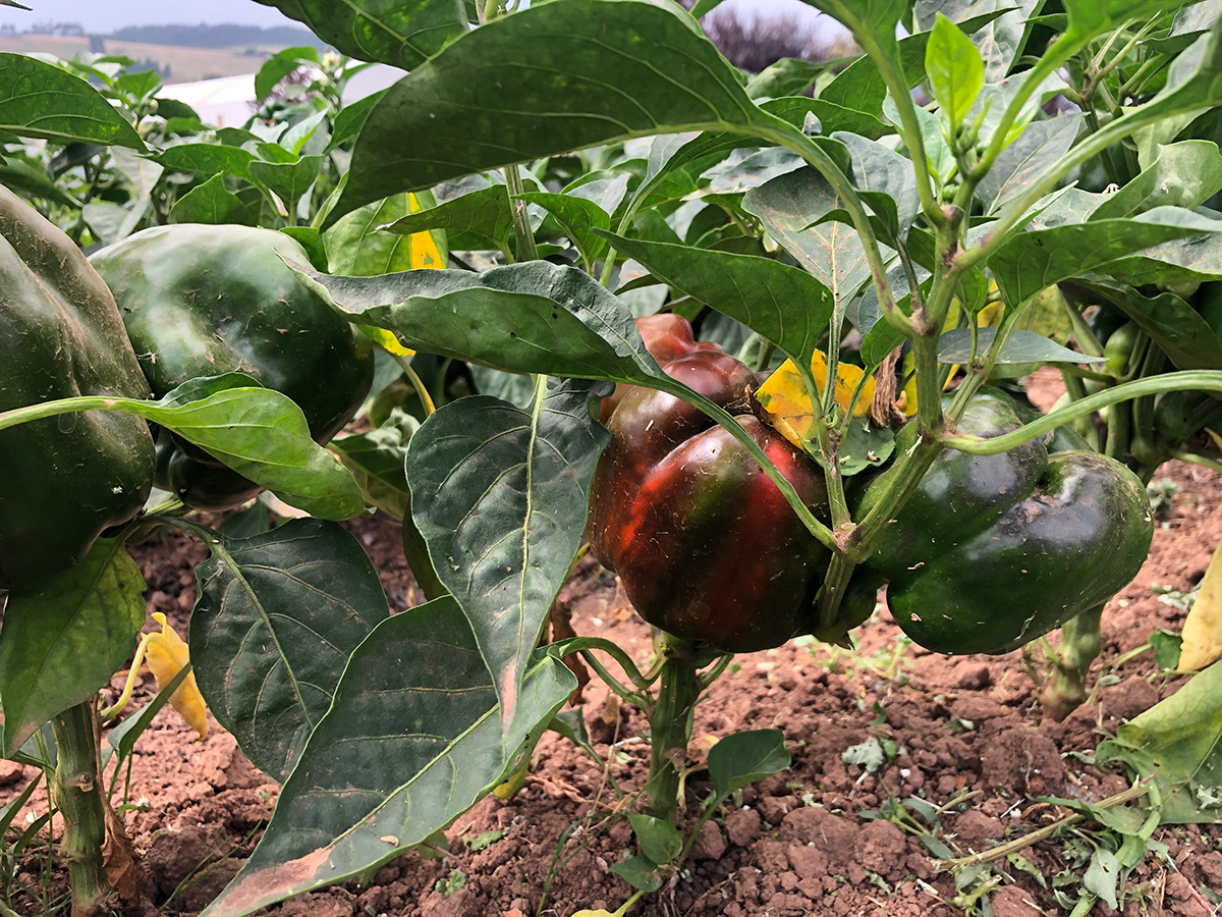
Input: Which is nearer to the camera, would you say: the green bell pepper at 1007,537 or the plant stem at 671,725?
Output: green bell pepper
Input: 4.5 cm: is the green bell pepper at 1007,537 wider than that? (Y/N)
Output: Y
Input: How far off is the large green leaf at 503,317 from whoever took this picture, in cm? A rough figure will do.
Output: 32
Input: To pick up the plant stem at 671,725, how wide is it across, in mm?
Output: 15
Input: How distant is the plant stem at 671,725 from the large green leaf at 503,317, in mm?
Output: 186
